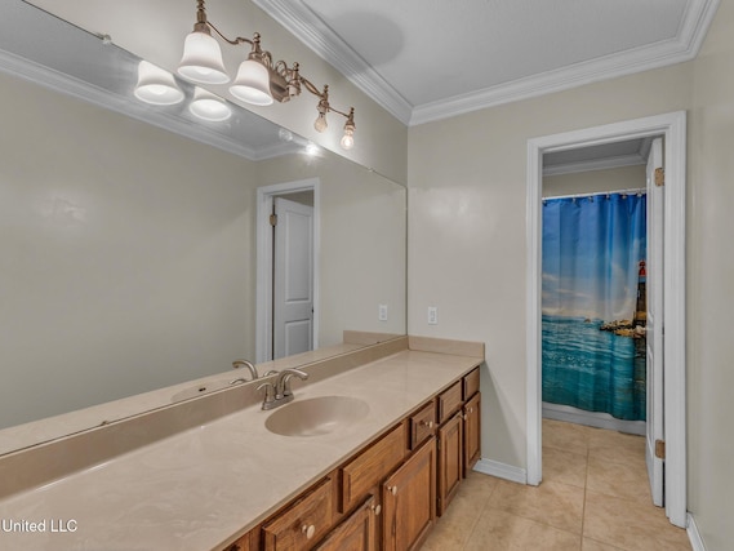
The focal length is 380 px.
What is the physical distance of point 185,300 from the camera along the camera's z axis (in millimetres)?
1383

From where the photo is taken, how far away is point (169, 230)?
1322mm

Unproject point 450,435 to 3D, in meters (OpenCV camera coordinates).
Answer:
(0.42, 0.81, 1.90)

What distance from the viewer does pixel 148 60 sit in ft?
4.00

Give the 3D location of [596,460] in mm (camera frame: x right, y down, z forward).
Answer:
(1585, 1273, 2587)

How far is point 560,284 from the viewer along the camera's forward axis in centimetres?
344

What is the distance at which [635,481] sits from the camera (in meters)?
2.30

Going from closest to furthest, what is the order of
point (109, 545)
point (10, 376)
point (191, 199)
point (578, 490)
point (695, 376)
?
1. point (109, 545)
2. point (10, 376)
3. point (191, 199)
4. point (695, 376)
5. point (578, 490)

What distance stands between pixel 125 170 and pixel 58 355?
57 cm

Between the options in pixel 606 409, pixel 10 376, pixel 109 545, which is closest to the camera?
pixel 109 545

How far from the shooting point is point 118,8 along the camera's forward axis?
45.2 inches

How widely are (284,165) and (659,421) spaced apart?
2.36 meters

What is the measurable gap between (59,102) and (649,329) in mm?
3020

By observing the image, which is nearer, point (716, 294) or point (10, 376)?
point (10, 376)

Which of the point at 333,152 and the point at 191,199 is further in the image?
the point at 333,152

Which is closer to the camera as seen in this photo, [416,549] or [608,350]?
[416,549]

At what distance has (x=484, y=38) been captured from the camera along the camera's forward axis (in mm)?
1842

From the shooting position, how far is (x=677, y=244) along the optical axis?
1.85m

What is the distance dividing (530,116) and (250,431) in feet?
7.36

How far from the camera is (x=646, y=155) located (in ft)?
9.36

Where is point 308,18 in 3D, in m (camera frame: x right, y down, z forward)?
(-0.26, -1.14, 1.70)

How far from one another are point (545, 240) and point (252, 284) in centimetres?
289

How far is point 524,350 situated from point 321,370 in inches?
48.4
